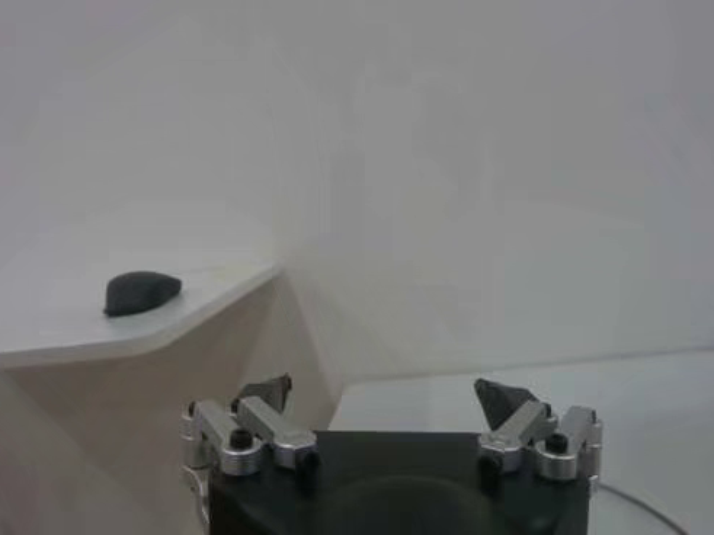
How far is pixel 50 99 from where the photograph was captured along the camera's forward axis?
0.71m

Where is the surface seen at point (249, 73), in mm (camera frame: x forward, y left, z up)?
(670, 150, 271)

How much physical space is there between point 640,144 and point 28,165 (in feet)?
2.92

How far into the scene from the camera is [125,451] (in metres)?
0.85

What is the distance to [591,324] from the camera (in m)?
0.69

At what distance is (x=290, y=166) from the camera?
69.3 centimetres

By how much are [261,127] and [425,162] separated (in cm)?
23.9

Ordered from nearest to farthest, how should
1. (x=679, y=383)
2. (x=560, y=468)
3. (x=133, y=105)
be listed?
(x=560, y=468), (x=679, y=383), (x=133, y=105)

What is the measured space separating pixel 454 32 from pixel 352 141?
194 millimetres

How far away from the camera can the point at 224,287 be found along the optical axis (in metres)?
0.58

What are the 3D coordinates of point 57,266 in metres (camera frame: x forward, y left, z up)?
(0.776, 0.483, 0.001)

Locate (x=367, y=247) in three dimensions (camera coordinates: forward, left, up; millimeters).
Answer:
(706, -15, 29)

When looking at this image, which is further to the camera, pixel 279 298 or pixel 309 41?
pixel 279 298

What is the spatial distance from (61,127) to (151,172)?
15.1cm

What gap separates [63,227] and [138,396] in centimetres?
30.2

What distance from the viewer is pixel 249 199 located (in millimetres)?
712

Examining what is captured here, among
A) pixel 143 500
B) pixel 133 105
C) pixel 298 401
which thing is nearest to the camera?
pixel 133 105

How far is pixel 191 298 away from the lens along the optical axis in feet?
1.77

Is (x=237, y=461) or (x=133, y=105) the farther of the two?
(x=133, y=105)

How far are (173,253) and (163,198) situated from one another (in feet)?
0.28

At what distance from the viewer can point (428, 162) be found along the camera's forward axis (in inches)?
26.25

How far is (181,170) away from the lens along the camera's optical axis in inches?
28.13
